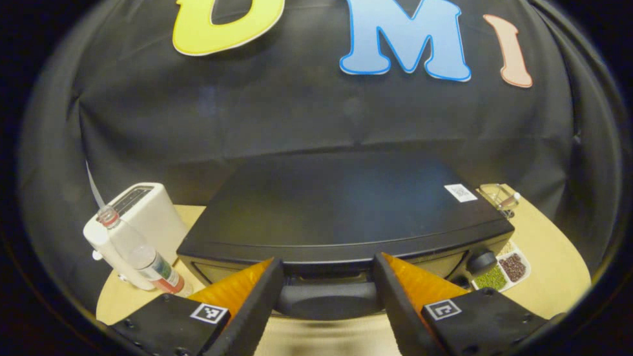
Of the two, the glossy white toaster located at (151,216) and the door handle located at (328,294), the farther is the glossy white toaster.
The distance between the lens and the matt black electric oven located at (336,209) is 0.215 m.
Pixel (155,218) has a depth from the camera of 0.319 m.
In camera coordinates, pixel (178,92) has a depth of 0.388 m.
